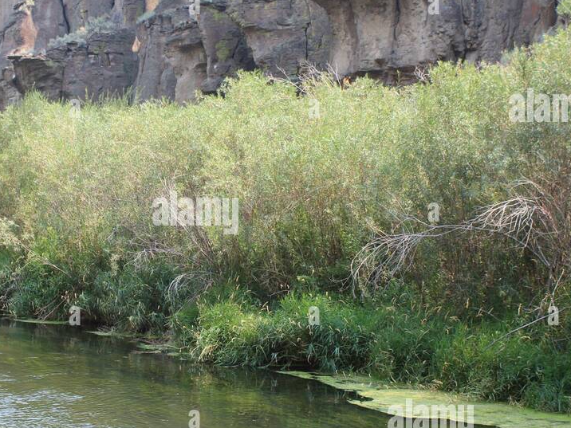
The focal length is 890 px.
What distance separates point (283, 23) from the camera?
4064 cm

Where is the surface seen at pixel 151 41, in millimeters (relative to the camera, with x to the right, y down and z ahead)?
(-7372, -9500, 49121)

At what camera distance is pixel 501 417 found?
13864 mm

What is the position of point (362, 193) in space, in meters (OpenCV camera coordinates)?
(1.50, -0.40, 17.84)

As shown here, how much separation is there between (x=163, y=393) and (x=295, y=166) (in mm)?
5771

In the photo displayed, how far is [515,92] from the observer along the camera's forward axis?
15.4 m

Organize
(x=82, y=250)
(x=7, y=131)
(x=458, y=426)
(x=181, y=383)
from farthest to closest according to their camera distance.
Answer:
(x=7, y=131)
(x=82, y=250)
(x=181, y=383)
(x=458, y=426)

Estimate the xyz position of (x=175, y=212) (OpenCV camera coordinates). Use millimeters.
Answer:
(-2534, -39, 20508)

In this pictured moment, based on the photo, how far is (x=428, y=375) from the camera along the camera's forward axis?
1568cm

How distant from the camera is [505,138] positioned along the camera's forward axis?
15.2 m

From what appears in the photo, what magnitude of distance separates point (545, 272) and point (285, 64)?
25.6m

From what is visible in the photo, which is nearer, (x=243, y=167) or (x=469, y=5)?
(x=243, y=167)

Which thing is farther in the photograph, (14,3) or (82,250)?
(14,3)

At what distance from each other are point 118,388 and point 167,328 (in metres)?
4.93

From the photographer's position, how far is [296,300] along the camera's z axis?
18104 millimetres

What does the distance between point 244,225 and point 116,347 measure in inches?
165

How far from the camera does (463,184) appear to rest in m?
16.1

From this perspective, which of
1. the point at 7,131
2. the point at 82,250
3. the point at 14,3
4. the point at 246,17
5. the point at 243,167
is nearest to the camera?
the point at 243,167

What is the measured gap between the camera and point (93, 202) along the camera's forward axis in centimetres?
2353

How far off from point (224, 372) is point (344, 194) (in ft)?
14.4

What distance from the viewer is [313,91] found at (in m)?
22.0

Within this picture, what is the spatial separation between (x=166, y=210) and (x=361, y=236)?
5.32 meters

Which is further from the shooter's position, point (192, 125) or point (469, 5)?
point (469, 5)
